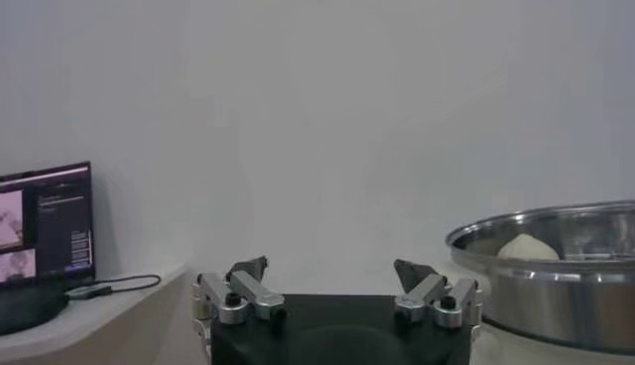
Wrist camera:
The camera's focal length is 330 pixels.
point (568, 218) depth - 470 mm
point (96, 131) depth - 721 mm
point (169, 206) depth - 714 mm
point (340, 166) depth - 695 mm
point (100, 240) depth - 721 mm
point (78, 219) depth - 692 mm
